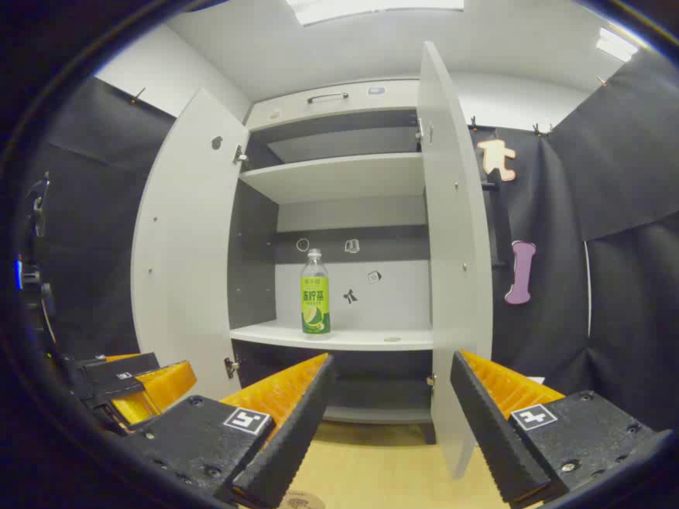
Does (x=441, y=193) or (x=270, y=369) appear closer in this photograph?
(x=441, y=193)

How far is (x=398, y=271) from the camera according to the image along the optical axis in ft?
2.36

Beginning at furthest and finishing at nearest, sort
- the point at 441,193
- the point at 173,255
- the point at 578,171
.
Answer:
the point at 578,171, the point at 173,255, the point at 441,193

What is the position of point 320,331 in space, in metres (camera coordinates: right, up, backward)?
(-0.045, -0.188, -0.515)

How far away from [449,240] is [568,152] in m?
1.14

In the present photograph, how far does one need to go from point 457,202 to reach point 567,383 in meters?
1.23

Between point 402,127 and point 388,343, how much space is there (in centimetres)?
62.0

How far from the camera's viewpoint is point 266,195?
29.57 inches

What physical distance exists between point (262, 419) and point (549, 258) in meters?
1.12

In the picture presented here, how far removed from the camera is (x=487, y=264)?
0.19m

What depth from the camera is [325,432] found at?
558 millimetres

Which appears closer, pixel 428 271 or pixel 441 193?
pixel 441 193

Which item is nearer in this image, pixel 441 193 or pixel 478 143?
pixel 441 193

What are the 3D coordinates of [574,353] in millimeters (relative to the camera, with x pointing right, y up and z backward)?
(1009, -513, -641)

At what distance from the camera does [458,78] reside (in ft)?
3.90

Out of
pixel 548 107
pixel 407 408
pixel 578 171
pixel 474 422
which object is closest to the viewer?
pixel 474 422

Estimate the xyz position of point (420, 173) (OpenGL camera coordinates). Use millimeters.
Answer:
(199, 235, -575)

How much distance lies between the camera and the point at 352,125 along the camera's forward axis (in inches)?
23.48

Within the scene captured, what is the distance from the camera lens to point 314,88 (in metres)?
0.58

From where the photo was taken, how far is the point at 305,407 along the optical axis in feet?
0.30

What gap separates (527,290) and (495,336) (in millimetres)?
257

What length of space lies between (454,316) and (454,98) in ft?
1.00

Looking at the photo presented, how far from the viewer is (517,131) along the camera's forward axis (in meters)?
0.90
